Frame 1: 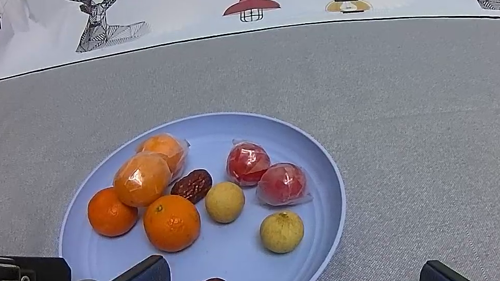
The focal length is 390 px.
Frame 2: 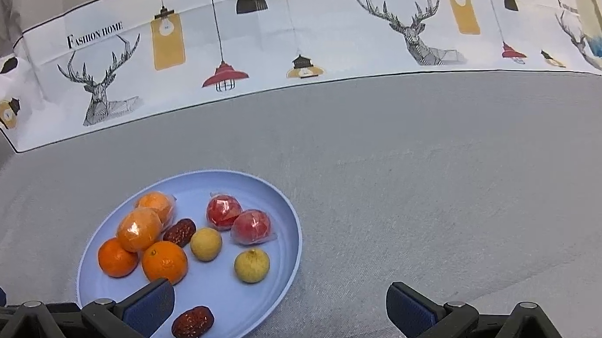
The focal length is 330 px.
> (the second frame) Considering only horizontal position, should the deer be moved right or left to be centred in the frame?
Left.
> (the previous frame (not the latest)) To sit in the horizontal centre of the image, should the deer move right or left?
Right.
